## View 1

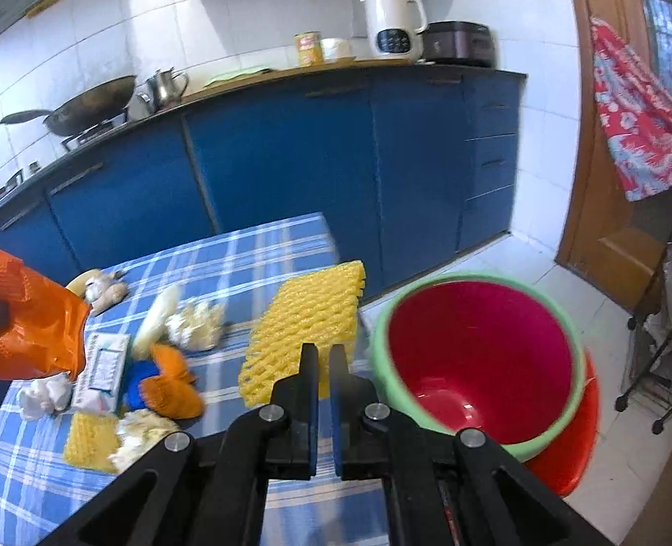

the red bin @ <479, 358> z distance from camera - 41.6 cm
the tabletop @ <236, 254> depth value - 44.2 cm
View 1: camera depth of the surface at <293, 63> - 99.6 cm
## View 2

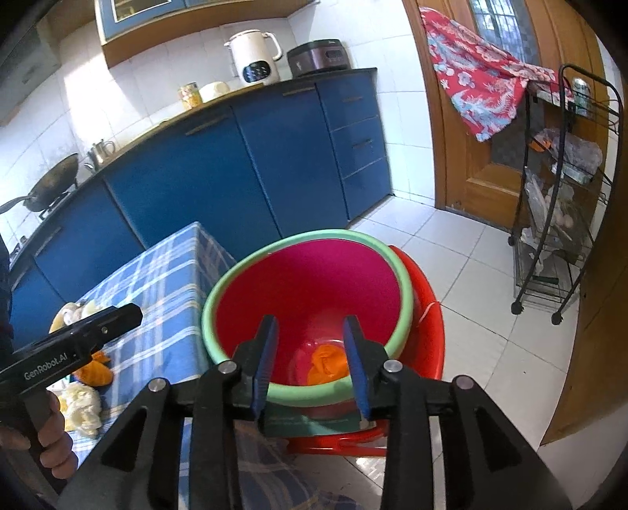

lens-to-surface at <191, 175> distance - 65.9 cm
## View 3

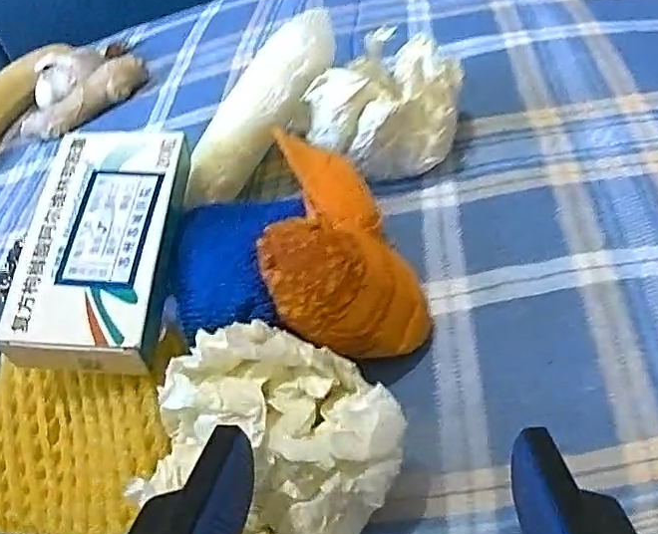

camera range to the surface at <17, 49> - 59.5 cm
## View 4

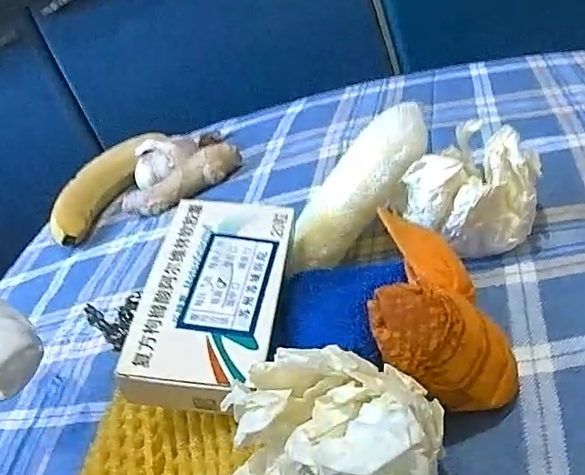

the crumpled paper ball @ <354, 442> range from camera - 10.8 cm
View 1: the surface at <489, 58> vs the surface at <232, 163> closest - the surface at <232, 163>
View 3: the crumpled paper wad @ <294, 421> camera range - 13.4 cm
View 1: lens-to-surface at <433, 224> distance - 105.0 cm
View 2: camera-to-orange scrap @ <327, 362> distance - 41.6 cm
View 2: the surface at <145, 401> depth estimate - 5.3 cm
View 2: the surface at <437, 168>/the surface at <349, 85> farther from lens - the surface at <437, 168>
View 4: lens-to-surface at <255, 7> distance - 60.4 cm
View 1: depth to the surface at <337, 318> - 14.4 cm
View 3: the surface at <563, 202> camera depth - 20.3 cm
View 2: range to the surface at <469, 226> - 101.5 cm
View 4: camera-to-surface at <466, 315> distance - 14.8 cm
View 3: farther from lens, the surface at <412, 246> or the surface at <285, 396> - the surface at <412, 246>
